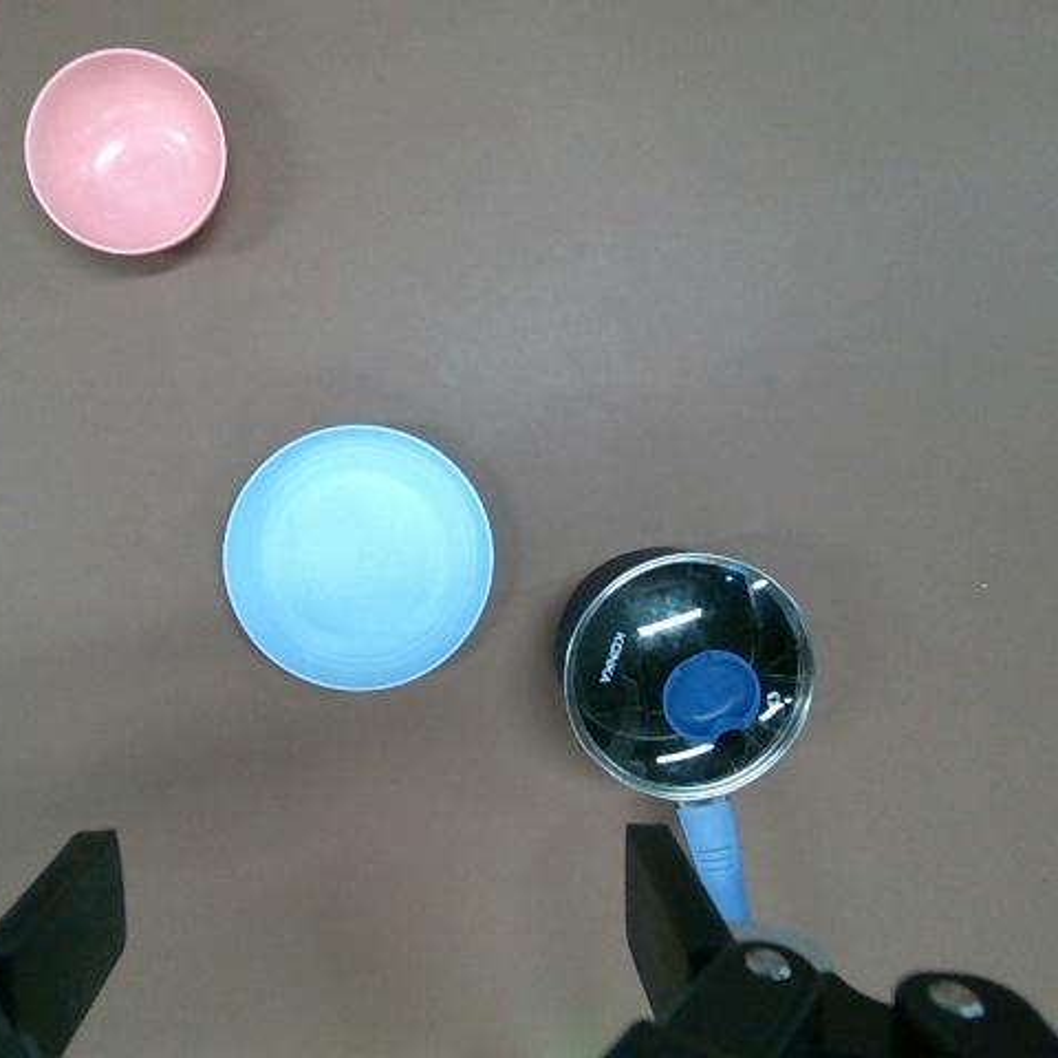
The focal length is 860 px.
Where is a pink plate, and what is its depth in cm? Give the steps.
Position in the image: (124, 137)
Edge pixels: (125, 49), (125, 252)
Size in the image = 252 - 49 = 203 px
Actual size ≈ 13.5 cm
Distance = focal length · actual size / size in the image = 860 · 13.5 / 203 = 57.2 cm
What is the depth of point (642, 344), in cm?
64.5
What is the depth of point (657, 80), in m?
0.62
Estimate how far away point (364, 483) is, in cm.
65.0
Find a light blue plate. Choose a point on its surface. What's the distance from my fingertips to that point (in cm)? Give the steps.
Where the fingertips would meet: pixel (374, 843), depth ≈ 16.4 cm
Light blue plate: pixel (360, 541), depth ≈ 65.5 cm
Ahead = object depth - fingertip depth = 65.5 - 16.4 = 49.1 cm
Right of the fingertips ≈ -4.3 cm
Down from the fingertips ≈ -5.3 cm
Straight-line distance = √(ahead² + right² + down²) = √(49.1² + (-4.3)² + (-5.3)²) = 49.6 cm
